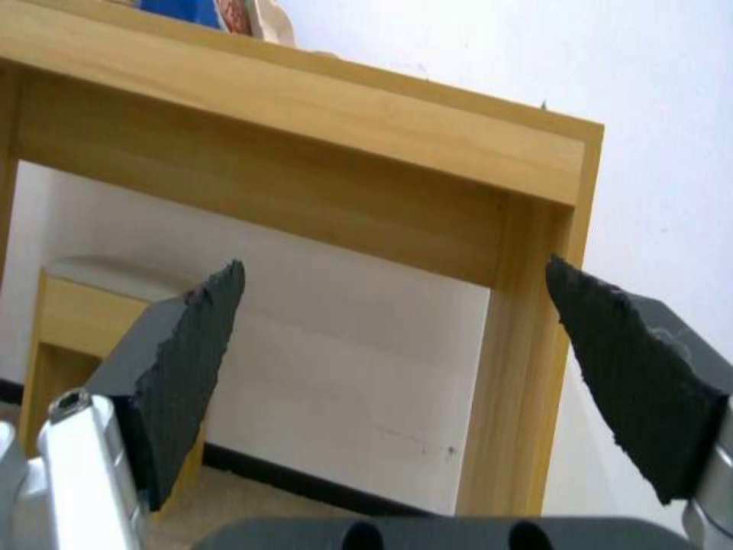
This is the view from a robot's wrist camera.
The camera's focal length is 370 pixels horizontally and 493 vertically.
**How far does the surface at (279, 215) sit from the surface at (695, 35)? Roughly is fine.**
119 cm.

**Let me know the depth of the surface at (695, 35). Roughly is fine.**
101 cm.

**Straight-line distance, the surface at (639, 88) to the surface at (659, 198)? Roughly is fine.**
23 cm.

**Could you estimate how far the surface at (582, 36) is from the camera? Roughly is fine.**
103 cm.

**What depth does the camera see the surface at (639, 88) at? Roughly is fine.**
102 cm.

